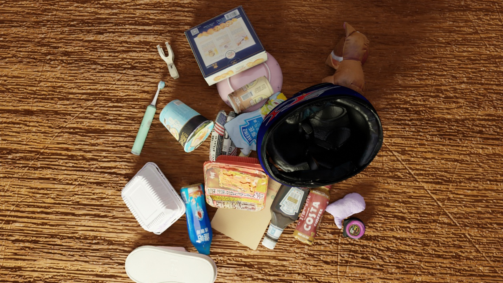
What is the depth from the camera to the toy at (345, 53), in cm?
98.3
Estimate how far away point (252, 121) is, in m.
0.97
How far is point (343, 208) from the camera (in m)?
0.96
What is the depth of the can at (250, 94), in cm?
96.7
